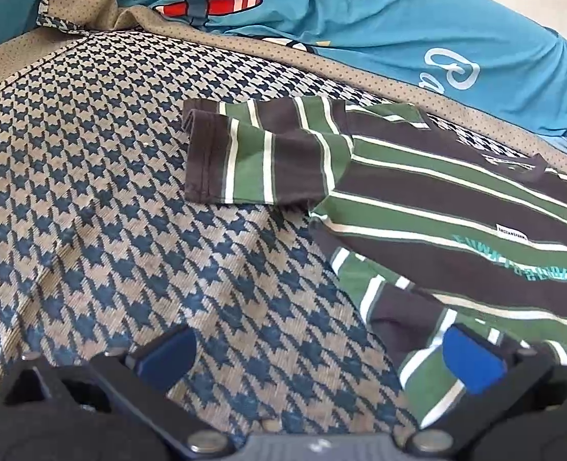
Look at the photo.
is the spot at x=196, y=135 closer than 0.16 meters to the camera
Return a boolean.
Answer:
false
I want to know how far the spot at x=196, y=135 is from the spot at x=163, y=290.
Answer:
0.135 meters
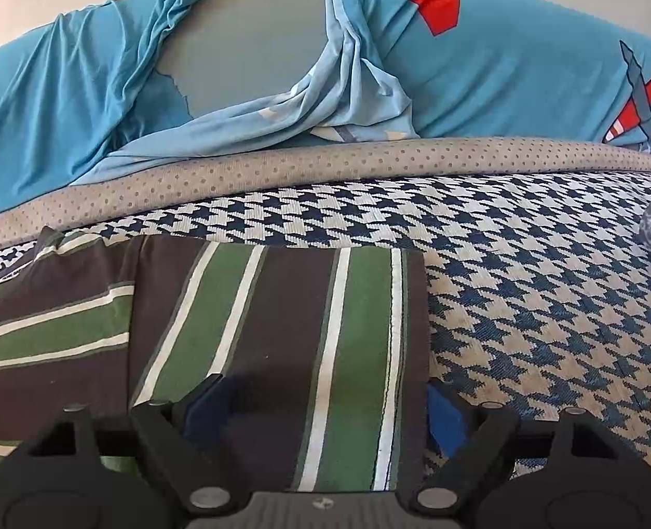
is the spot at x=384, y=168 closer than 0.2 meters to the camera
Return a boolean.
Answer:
false
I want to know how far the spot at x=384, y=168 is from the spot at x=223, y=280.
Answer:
0.153 meters
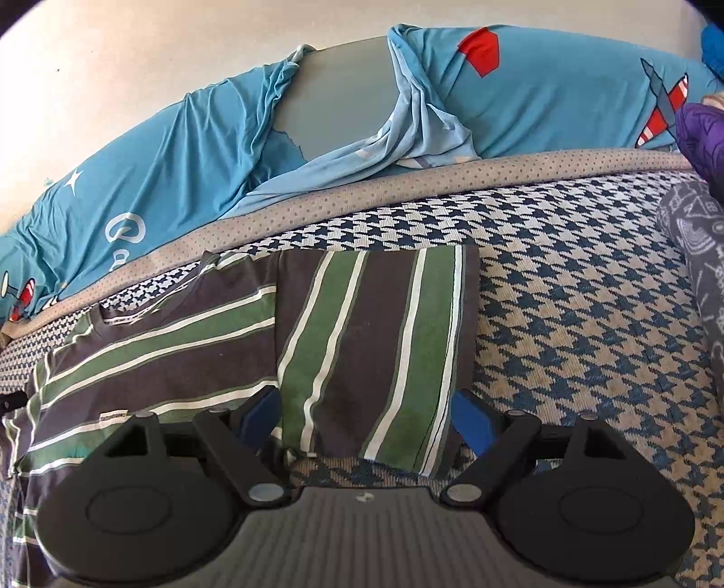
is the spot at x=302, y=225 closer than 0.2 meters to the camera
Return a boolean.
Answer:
false
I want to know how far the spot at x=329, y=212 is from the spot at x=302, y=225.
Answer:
0.030 meters
